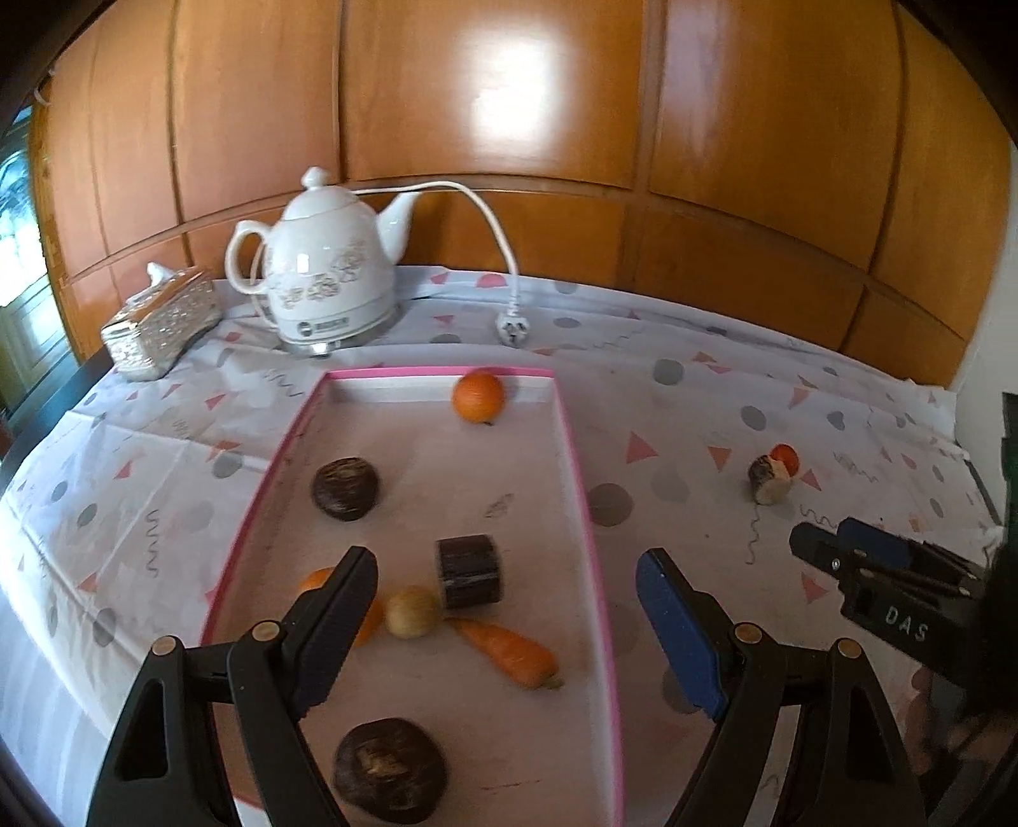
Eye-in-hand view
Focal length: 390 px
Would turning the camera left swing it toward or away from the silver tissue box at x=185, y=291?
toward
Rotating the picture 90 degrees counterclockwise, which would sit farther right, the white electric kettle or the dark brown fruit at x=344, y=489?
the dark brown fruit
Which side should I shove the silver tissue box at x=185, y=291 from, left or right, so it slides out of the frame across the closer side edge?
right
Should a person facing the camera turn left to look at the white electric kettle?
no
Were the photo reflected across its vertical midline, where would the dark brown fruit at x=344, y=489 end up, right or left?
right
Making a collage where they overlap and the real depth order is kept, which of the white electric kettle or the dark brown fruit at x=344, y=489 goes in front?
the dark brown fruit
